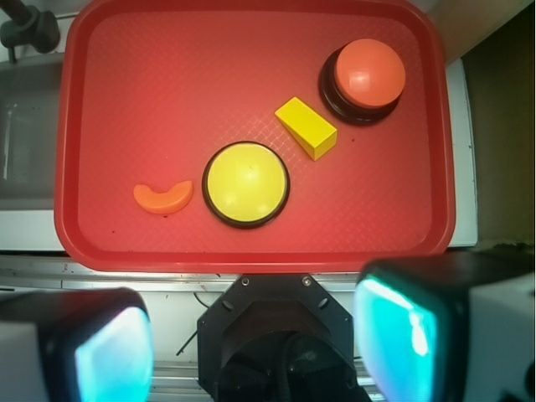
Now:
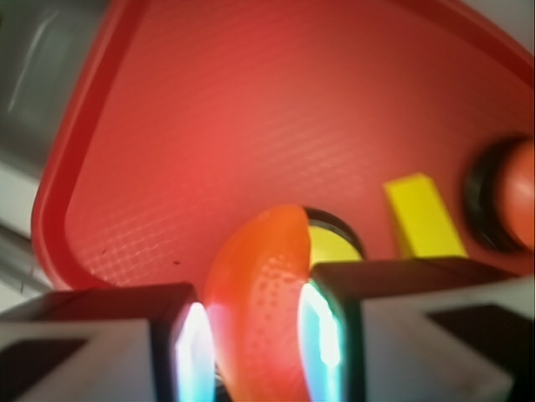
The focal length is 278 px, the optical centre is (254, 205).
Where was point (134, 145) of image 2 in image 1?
[108, 153]
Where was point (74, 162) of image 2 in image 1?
[72, 180]
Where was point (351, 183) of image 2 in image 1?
[254, 120]
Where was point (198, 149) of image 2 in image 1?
[151, 138]
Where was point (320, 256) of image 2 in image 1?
[245, 160]
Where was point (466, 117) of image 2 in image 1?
[307, 52]
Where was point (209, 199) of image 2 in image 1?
[170, 167]
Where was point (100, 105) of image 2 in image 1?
[76, 137]
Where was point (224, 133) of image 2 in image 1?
[163, 122]
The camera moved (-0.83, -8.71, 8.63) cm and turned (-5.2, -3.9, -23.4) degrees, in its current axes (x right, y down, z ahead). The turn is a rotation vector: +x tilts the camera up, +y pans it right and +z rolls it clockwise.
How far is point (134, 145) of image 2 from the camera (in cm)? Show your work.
Match in image 1: (108, 153)
Lens distortion: small
Corrected for the turn = (108, 153) rotated by (5.2, 3.9, 23.4) degrees = (164, 78)
Parallax in y = 78 - 145 = -67 px
Pixels from centre = 78 - 205 = -127 px
Depth = (focal length · move down - pixels from centre · move ahead) / parallax = (278 · (-8.71) - (-127) · 8.63) / (-67) = (-2421.38 - (-1096.01)) / (-67) = -1325.37 / (-67) = 19.8 cm
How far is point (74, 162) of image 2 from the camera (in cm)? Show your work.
Match in image 1: (72, 180)
Lens distortion: too large to triangulate
Depth ≈ 19.2 cm
